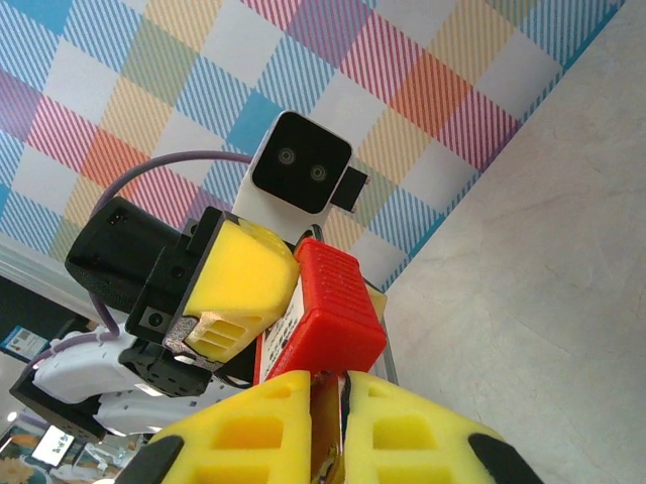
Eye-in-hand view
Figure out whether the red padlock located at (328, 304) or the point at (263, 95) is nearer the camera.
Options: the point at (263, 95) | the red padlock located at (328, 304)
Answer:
the red padlock located at (328, 304)
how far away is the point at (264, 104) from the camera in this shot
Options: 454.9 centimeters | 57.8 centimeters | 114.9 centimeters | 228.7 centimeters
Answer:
57.8 centimeters
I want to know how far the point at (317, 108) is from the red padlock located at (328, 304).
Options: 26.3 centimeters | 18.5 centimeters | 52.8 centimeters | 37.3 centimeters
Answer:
52.8 centimeters
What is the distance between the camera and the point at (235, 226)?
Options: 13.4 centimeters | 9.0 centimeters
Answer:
13.4 centimeters
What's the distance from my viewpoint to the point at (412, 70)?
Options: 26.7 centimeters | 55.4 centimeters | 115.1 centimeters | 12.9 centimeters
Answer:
55.4 centimeters
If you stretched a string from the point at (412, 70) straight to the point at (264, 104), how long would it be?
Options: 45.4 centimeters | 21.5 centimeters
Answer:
21.5 centimeters
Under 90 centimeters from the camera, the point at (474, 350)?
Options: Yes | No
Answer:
Yes
